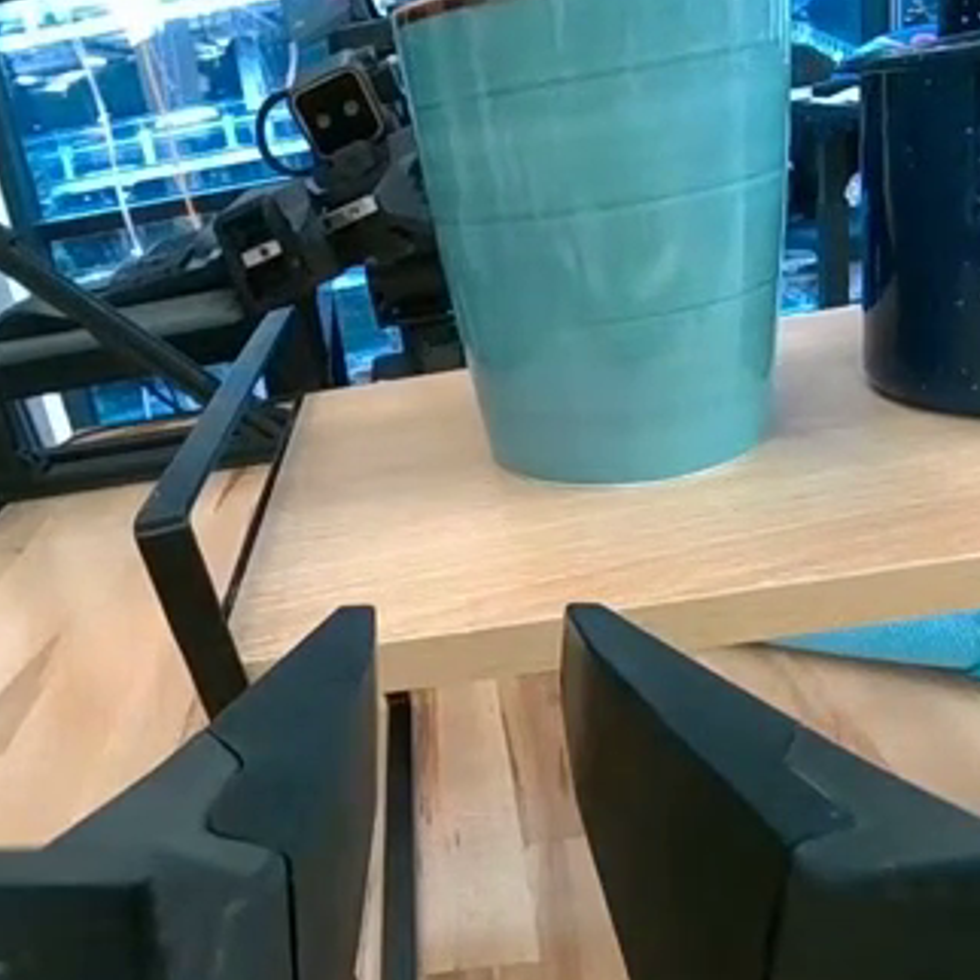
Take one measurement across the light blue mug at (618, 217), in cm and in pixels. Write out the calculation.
True span ≈ 8.1 cm
Endpoints: (442, 247), (784, 190)
Span in the image = √((784 - 442)² + (247 - 190)²) = 347 px
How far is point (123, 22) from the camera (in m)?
3.314
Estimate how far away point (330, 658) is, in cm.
9.0
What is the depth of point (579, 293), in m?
0.227
